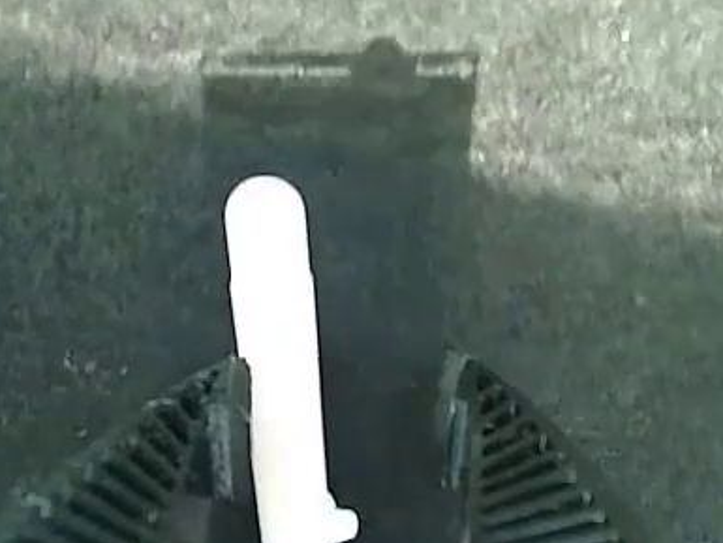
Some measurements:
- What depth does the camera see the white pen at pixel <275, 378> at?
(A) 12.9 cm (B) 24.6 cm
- A
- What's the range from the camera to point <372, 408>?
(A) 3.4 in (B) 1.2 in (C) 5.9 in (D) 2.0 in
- C
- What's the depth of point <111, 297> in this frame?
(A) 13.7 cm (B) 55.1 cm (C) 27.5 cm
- A
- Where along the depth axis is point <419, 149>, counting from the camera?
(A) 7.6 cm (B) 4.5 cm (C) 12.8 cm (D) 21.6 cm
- C
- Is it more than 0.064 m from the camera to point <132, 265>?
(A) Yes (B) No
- A
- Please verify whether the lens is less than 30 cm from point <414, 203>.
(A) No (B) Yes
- B
